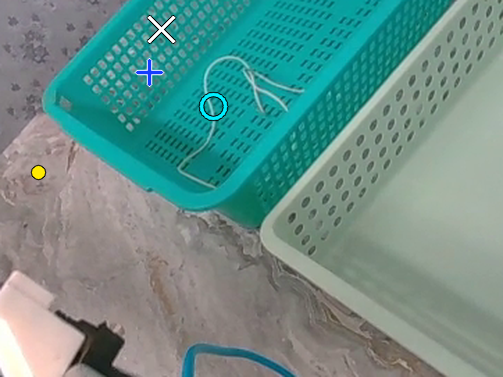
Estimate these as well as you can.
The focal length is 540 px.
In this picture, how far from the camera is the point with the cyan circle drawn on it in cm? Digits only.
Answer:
56.4
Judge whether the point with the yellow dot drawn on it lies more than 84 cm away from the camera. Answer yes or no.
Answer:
No.
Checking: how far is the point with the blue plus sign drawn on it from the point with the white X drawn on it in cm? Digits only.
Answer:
4.3
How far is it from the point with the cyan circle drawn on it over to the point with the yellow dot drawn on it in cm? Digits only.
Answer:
22.7
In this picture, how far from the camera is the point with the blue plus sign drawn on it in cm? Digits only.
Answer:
56.5
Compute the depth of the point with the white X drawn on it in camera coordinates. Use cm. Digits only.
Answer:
56.0
